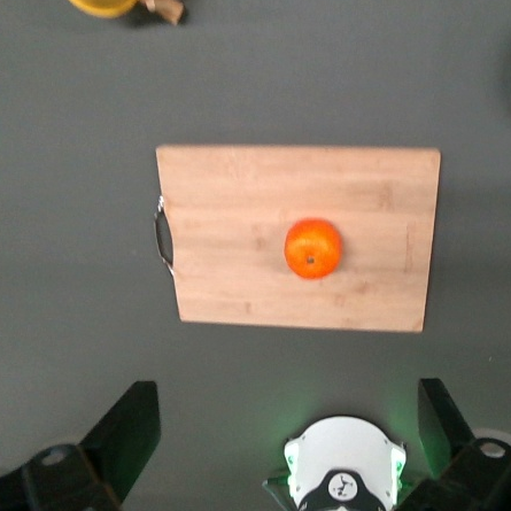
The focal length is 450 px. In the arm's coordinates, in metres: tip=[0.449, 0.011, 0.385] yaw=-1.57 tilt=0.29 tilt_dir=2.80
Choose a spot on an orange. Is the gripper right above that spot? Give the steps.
Orange: at (312, 246)
Where the gripper would land: (339, 178)
Error right in the image ≈ -0.027 m
Error up in the image ≈ -0.065 m
Image right, in the arm's axes = (cos(yaw), sin(yaw)) = (cos(-1.57), sin(-1.57)) = (0.001, -1.000)
Image up, in the arm's axes = (-sin(yaw), cos(yaw)) = (1.000, 0.001)
Move = error right · image right + error up · image up = -0.027 · (0.001, -1.000) + (-0.065) · (1.000, 0.001) = (-0.065, 0.027) m
Target = tip + move = (0.449, 0.011) + (-0.065, 0.027) = (0.384, 0.038) m
Distance to move = √((-0.065)² + 0.027²) = 0.070 m
Lined up (within 0.02 m)? 0.070 ≥ 0.02, so no
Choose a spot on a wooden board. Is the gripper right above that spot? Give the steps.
Wooden board: at (234, 198)
Where the gripper would land: (339, 178)
Error right in the image ≈ -0.127 m
Error up in the image ≈ -0.025 m
Image right, in the arm's axes = (cos(yaw), sin(yaw)) = (cos(-1.57), sin(-1.57)) = (0.001, -1.000)
Image up, in the arm's axes = (-sin(yaw), cos(yaw)) = (1.000, 0.001)
Move = error right · image right + error up · image up = -0.127 · (0.001, -1.000) + (-0.025) · (1.000, 0.001) = (-0.025, 0.127) m
Target = tip + move = (0.449, 0.011) + (-0.025, 0.127) = (0.424, 0.138) m
Distance to move = √((-0.025)² + 0.127²) = 0.129 m
Lined up (within 0.02 m)? 0.129 ≥ 0.02, so no
